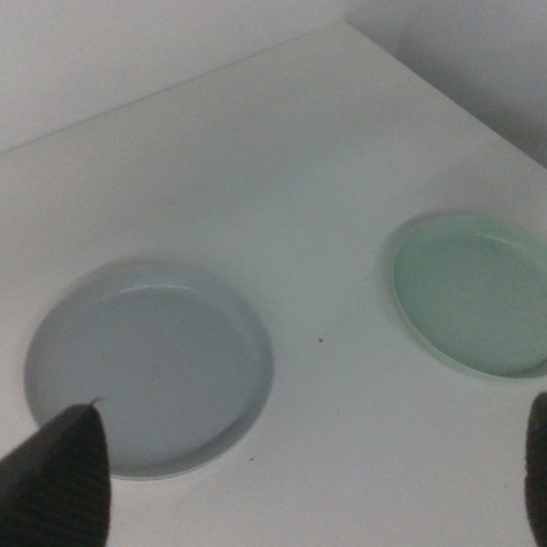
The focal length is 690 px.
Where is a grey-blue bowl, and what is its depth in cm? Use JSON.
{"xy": [149, 365], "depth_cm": 55.3}
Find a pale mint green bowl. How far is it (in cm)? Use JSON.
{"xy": [493, 294], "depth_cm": 65.1}
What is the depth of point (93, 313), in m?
0.576
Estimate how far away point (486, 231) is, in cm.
69.1
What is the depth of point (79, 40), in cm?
64.4
